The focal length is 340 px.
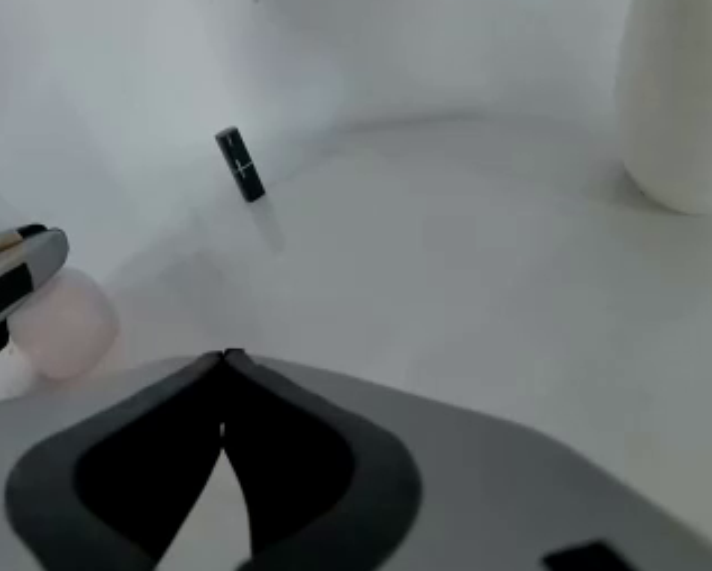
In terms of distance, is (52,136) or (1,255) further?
(52,136)

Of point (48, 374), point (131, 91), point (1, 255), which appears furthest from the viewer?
point (131, 91)

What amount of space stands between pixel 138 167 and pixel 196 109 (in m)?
0.224

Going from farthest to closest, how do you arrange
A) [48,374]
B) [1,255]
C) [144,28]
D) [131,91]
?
[131,91] → [144,28] → [48,374] → [1,255]

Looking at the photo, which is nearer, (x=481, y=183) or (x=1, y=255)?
(x=1, y=255)

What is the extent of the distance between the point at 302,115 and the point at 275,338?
0.285 metres

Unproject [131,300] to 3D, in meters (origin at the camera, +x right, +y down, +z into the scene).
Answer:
(-0.180, 0.021, 0.244)

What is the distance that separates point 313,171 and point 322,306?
0.553 ft

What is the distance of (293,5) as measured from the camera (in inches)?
10.52

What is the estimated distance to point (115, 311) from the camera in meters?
0.224

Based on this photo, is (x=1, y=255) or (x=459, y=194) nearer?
(x=1, y=255)

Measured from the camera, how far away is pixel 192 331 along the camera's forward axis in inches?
8.20

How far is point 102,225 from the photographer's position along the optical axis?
369 millimetres

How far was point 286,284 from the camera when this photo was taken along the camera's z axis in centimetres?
22.3

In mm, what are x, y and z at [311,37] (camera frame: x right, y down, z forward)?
(-30, -252, 291)

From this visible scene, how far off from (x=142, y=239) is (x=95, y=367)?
0.169 meters

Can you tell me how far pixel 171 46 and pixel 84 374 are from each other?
402 millimetres

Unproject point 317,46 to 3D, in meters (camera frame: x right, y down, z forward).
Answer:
(-0.024, -0.243, 0.298)

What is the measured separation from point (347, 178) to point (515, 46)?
0.198 meters

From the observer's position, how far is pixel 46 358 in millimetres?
172

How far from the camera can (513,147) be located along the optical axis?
0.265 metres

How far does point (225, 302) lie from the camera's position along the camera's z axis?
0.728 feet

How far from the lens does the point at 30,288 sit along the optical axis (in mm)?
145
